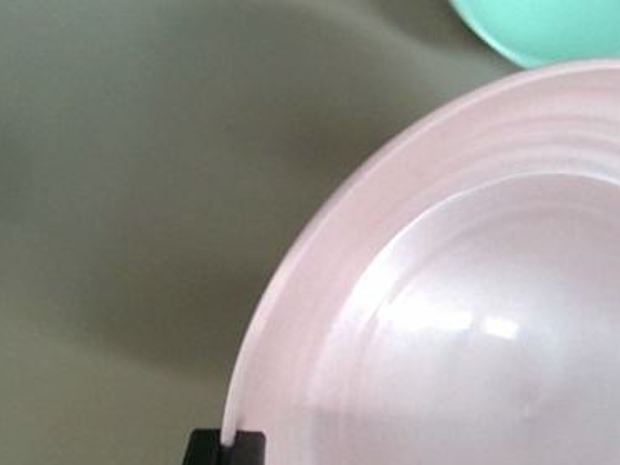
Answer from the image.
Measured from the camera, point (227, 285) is 354 millimetres away.
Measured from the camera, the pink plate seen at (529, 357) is 187 millimetres away.
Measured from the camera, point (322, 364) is 174 millimetres away.
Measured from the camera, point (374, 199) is 157 millimetres away.
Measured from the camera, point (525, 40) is 304 millimetres away.
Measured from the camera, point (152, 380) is 368 millimetres away.
